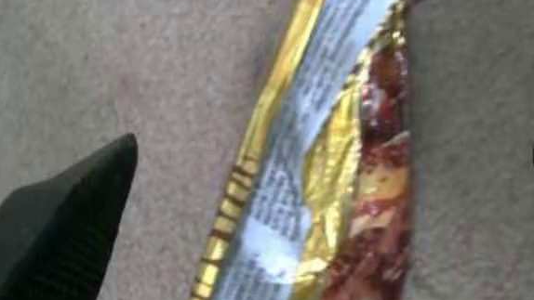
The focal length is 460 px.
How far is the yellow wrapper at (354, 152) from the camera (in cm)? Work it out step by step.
Real size: about 6.2 cm
Opposite edges: (249, 119), (411, 171)
Size in the image = sqrt((411 - 249)^2 + (171 - 119)^2) = 170 px
Distance = focal length * real size / size in the image = 460 * 6.2 / 170 = 16.8 cm
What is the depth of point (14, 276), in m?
0.07
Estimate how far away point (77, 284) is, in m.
0.09
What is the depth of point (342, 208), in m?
0.17
